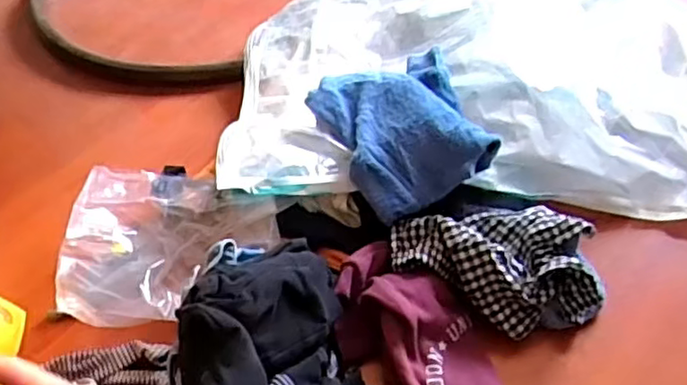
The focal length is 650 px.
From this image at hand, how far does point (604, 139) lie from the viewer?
1.063 metres

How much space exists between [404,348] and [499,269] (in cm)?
17.1

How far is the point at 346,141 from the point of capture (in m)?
1.032

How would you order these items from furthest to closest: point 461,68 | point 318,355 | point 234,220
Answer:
1. point 461,68
2. point 234,220
3. point 318,355

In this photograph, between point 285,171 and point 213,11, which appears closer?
point 285,171

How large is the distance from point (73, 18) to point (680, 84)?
1395 millimetres

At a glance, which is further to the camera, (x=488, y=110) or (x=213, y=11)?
(x=213, y=11)

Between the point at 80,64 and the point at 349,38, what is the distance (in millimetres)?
671

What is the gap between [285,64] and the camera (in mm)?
1352

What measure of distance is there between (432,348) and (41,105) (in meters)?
1.038

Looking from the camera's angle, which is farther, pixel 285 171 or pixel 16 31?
pixel 16 31

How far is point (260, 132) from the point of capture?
1.230 m

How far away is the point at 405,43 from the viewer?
132.5cm

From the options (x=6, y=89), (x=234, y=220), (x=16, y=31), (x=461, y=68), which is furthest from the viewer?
(x=16, y=31)

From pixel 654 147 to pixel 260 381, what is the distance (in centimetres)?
77.0

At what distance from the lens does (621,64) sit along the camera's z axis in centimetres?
129.4

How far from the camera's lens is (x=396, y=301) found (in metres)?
0.887

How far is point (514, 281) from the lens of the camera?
0.890m

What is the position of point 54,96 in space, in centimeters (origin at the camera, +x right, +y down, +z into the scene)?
(-65.0, -21.7, 146.7)

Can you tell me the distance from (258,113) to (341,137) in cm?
28.8

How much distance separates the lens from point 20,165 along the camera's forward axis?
4.199 ft

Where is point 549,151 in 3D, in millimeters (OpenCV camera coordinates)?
(337, -67, 1071)

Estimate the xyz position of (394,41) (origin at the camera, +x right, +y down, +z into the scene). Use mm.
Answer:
(104, -309, 1337)
